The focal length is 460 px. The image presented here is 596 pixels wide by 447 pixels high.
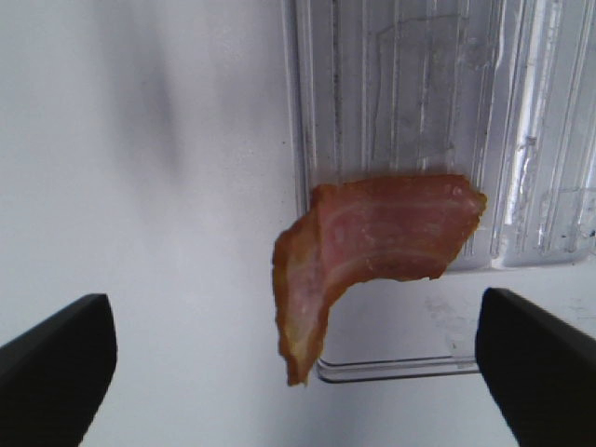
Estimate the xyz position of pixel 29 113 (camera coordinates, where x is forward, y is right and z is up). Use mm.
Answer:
(169, -97, 33)

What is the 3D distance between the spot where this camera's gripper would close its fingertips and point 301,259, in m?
0.02

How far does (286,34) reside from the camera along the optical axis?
161 millimetres

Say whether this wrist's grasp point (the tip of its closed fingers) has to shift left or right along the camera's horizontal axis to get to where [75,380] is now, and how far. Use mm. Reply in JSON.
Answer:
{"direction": "left", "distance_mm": 48}

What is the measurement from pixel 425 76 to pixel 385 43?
20 millimetres

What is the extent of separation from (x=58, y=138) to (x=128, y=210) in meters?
0.04

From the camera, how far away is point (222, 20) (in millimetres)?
158

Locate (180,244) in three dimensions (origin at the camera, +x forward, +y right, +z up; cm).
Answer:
(19.4, -4.9, -1.7)

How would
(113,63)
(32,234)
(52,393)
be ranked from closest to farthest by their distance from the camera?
(52,393) < (113,63) < (32,234)

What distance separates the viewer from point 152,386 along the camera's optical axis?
0.23m

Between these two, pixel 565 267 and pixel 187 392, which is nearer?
pixel 565 267

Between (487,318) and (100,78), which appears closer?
(487,318)

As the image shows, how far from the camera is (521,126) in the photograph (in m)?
0.18

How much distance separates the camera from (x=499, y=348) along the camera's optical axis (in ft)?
0.36

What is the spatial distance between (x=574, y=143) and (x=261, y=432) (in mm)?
200

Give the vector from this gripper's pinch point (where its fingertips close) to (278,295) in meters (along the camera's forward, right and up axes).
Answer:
(-0.012, -0.004, 0.010)

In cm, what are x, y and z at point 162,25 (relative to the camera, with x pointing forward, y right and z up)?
(15.8, -4.6, 6.1)

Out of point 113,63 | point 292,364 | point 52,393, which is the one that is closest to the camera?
point 52,393

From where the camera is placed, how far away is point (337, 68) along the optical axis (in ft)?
0.55

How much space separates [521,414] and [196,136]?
0.440 ft

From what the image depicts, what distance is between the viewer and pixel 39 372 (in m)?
0.09

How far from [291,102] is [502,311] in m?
0.10

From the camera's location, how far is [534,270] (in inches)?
8.10

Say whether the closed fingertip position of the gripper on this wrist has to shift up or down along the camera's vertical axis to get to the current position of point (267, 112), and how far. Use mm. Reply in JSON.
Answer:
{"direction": "up", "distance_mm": 66}

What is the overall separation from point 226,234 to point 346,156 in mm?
59

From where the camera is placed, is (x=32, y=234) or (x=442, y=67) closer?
(x=442, y=67)

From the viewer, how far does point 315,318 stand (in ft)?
0.43
